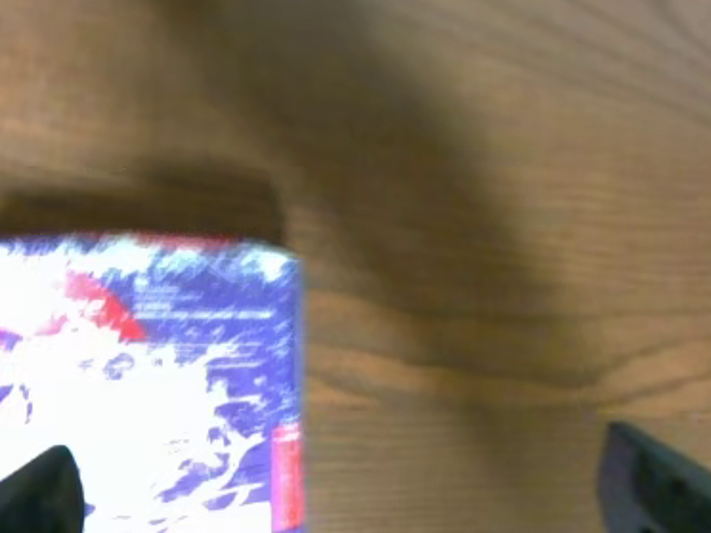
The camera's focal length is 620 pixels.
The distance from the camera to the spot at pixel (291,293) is 22.6 centimeters.
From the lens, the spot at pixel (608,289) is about 36.9 centimeters away.
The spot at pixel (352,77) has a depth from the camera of 30.8 centimeters.
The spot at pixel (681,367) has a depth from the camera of 39.0 centimeters.
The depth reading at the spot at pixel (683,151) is 40.5 centimeters.
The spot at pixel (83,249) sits 19.3 centimeters from the camera.
